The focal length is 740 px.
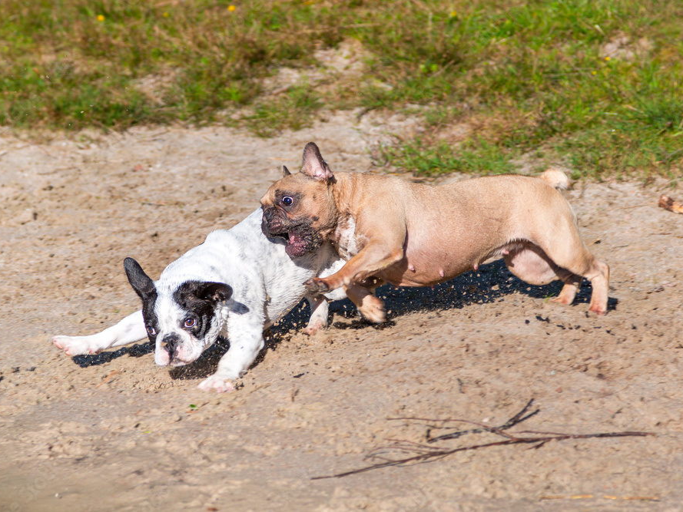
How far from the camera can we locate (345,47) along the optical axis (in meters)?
10.3

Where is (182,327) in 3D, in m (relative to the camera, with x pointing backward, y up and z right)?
(-4.60, -0.45, -0.99)

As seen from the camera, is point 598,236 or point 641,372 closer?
point 641,372

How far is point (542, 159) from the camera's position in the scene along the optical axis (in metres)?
7.79

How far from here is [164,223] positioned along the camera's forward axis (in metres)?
7.44

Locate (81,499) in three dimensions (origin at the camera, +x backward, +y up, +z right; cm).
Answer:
(-366, -121, -129)

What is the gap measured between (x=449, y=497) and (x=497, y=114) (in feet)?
19.4

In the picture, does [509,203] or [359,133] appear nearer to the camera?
[509,203]

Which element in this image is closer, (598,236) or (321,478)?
(321,478)

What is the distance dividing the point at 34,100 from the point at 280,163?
11.5 feet

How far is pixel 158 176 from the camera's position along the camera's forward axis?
8.42 m

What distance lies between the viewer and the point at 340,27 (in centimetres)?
1050

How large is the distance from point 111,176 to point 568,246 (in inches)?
212

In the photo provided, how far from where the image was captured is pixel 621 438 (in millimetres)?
3709

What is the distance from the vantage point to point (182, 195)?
26.3 ft

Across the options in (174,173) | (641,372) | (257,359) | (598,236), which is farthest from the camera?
(174,173)

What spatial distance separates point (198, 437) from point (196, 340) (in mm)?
706

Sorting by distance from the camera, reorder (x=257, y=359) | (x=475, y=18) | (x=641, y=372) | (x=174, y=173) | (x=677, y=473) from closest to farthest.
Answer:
(x=677, y=473) < (x=641, y=372) < (x=257, y=359) < (x=174, y=173) < (x=475, y=18)

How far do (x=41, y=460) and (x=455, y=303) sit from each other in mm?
3183

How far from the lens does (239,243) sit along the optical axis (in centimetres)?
517

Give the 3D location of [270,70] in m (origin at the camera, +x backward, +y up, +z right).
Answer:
(-10.10, 2.55, -0.98)

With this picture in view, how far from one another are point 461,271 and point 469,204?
48cm

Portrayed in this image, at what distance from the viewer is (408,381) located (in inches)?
174
